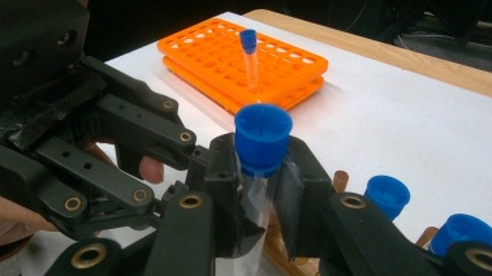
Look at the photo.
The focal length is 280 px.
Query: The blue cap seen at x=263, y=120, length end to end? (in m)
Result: 0.019 m.
